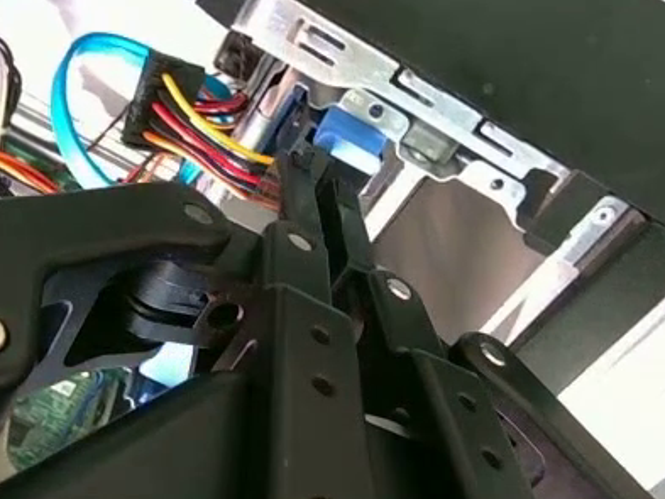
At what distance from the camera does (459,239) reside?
270 mm

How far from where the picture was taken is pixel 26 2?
0.957 feet

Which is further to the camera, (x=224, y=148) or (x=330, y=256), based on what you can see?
(x=224, y=148)

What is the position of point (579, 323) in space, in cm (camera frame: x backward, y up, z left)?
(-17.3, -1.8, -6.1)

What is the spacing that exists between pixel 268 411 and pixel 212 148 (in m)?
0.104

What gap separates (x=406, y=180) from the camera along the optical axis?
174mm

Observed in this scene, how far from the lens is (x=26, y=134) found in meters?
0.320

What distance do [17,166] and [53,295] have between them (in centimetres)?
17.6

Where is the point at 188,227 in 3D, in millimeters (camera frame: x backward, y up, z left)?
(-105, 4, 23)

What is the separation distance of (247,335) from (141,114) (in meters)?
0.088

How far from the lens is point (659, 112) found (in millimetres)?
146

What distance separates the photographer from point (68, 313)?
91 millimetres

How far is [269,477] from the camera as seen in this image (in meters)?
0.068

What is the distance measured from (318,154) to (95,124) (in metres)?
0.201

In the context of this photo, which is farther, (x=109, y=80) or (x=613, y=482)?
(x=109, y=80)

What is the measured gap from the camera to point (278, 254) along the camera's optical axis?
0.375 ft

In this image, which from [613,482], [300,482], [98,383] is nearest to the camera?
[300,482]

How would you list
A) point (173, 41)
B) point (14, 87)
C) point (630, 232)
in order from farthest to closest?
point (173, 41), point (14, 87), point (630, 232)

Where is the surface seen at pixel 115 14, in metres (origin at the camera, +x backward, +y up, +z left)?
(-0.296, 0.108, 0.099)

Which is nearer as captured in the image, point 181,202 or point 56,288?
point 56,288

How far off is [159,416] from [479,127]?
103 mm

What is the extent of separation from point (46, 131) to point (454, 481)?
298mm

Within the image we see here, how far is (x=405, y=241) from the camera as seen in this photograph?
0.320 meters
